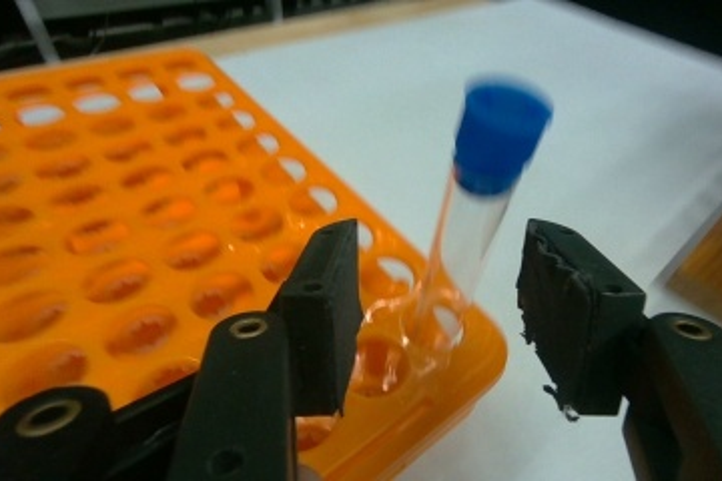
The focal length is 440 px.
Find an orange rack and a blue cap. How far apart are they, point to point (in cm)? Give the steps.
Orange rack: pixel (157, 197), depth ≈ 15.7 cm
Blue cap: pixel (508, 111), depth ≈ 7.9 cm
Difference across the image ≈ 10.8 cm
Depth difference = 15.7 - 7.9 = 7.8 cm
Distance = sqrt(difference across the image^2 + depth difference^2) = sqrt(10.8^2 + 7.8^2) = 13.3 cm
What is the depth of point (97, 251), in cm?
13.8
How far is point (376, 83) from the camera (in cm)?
34.3
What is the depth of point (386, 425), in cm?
10.7
